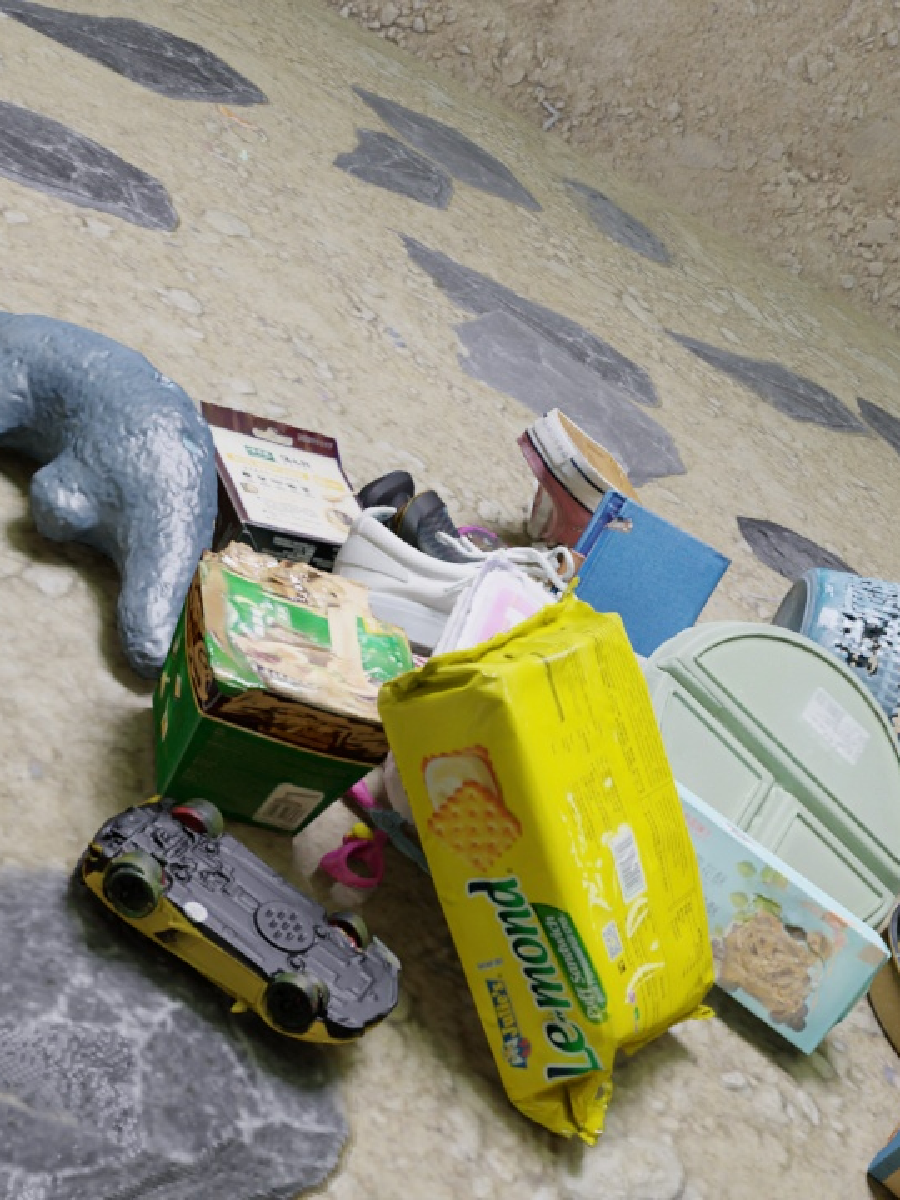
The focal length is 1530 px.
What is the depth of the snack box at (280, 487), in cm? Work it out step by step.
Edges: (202, 404), (330, 569)
True span ~ 13.8 cm
Span in pixels = sqrt((330 - 202)**2 + (569 - 404)**2) = 209 px
Distance = focal length * true span / span in pixels = 1530 * 13.8 / 209 = 101.0 cm
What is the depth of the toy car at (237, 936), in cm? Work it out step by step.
Edges: (109, 817), (377, 1025)
True span ~ 15.0 cm
Span in pixels = sqrt((377 - 109)**2 + (1025 - 817)**2) = 339 px
Distance = focal length * true span / span in pixels = 1530 * 15.0 / 339 = 67.7 cm
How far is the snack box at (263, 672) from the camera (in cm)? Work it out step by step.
Edges: (319, 571), (237, 821)
True span ~ 13.3 cm
Span in pixels = sqrt((319 - 237)**2 + (821 - 571)**2) = 263 px
Distance = focal length * true span / span in pixels = 1530 * 13.3 / 263 = 77.4 cm
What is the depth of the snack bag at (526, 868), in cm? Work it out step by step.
Edges: (436, 652), (598, 1138)
True span ~ 25.2 cm
Span in pixels = sqrt((598 - 436)**2 + (1138 - 652)**2) = 512 px
Distance = focal length * true span / span in pixels = 1530 * 25.2 / 512 = 75.3 cm
